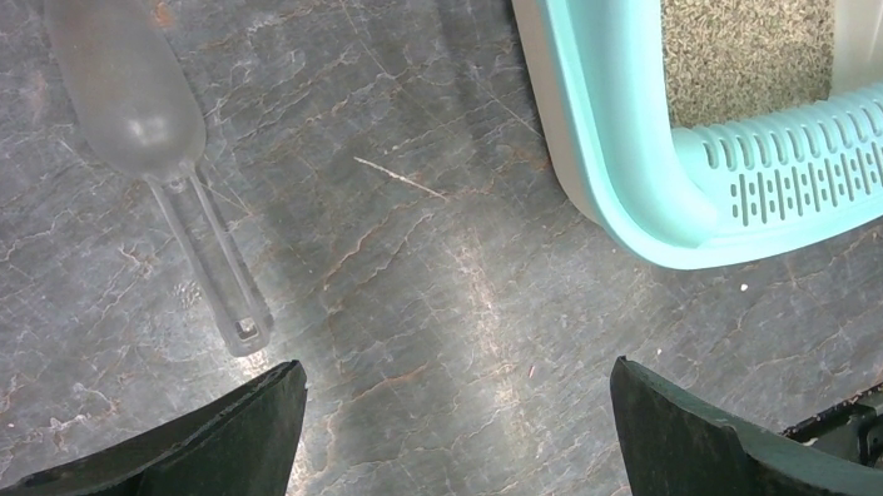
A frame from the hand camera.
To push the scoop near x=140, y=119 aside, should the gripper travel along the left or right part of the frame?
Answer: left
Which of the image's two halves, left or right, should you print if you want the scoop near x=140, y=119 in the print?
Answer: left
